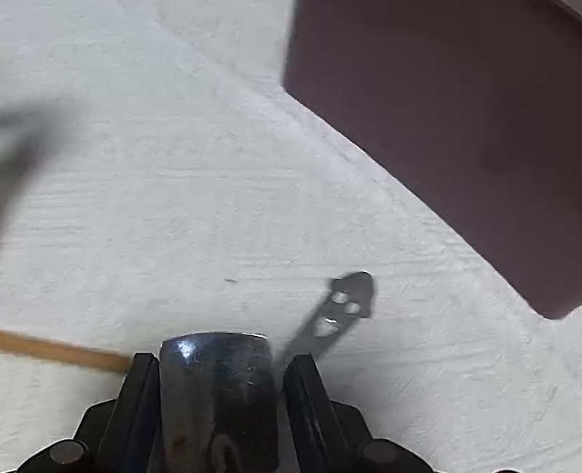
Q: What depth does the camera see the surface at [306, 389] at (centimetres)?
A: The camera is 10.1 centimetres from the surface at [306, 389].
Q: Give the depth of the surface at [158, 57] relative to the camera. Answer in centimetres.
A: The depth is 21.3 centimetres.
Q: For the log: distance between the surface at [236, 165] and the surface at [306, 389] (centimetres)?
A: Roughly 10.3 centimetres.
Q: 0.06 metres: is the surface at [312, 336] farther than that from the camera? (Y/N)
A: Y
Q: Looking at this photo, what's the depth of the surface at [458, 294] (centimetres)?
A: I'd estimate 16.4 centimetres.
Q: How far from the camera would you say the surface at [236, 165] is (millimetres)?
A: Somewhere near 178 millimetres.
